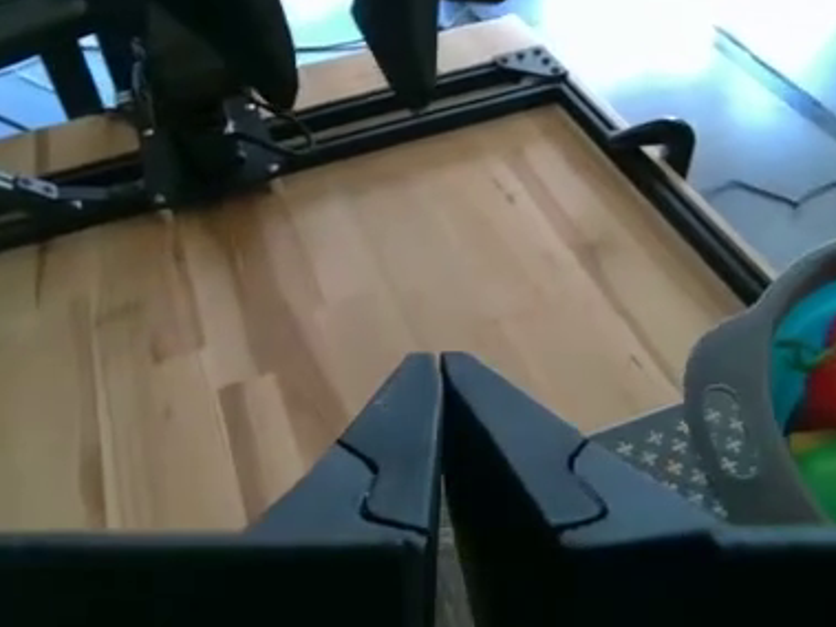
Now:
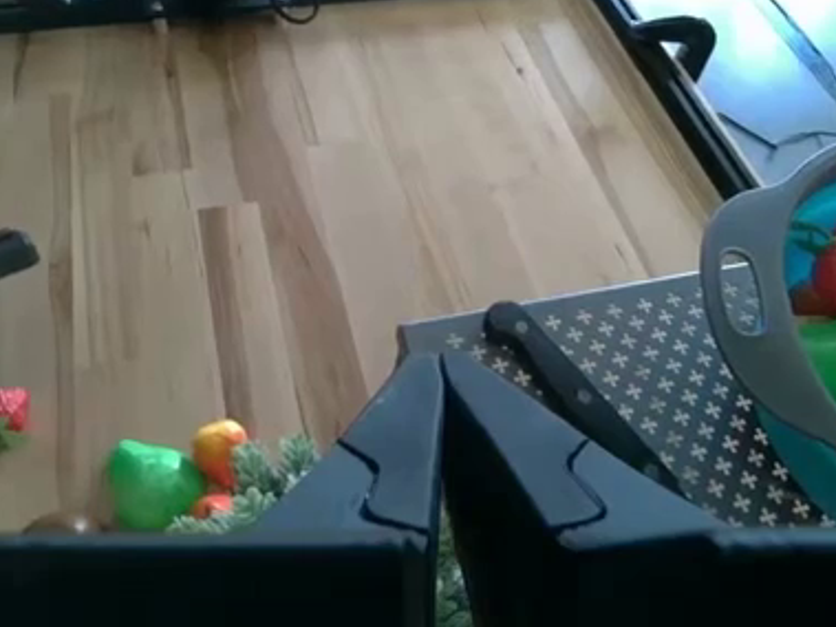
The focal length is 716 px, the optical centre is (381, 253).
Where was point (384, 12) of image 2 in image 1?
[372, 164]
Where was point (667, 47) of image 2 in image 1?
[648, 150]
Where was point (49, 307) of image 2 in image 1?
[82, 508]
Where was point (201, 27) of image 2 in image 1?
[203, 209]
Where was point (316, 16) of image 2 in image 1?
[307, 180]
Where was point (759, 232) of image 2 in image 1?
[740, 365]
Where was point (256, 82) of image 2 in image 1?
[260, 253]
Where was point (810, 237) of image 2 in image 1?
[797, 354]
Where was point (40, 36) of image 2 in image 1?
[57, 243]
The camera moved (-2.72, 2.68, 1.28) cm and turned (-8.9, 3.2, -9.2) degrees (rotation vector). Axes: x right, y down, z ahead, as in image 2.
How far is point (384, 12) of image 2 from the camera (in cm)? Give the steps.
In image 1: (372, 164)
Lens distortion: small
Corrected for the turn = (372, 164) rotated by (8.9, -3.2, 9.2) degrees = (355, 45)
Parallax in y = 45 - 12 = 33 px
Pixels from centre = 45 - 253 = -208 px
Depth = (focal length * move down - pixels from centre * move ahead) / parallax = (716 * 2.68 - (-208) * 1.28) / 33 = (1918.88 - (-266.24)) / 33 = 2185.12 / 33 = 66.2 cm
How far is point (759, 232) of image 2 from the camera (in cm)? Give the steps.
In image 1: (740, 365)
Lens distortion: small
Corrected for the turn = (740, 365) rotated by (8.9, -3.2, 9.2) degrees = (673, 302)
Parallax in x = 673 - 759 = -86 px
Pixels from centre = 673 - 381 = 292 px
Depth = (focal length * move right - pixels from centre * move ahead) / parallax = (716 * (-2.72) - 292 * 1.28) / (-86) = (-1947.52 - 373.76) / (-86) = -2321.28 / (-86) = 27.0 cm
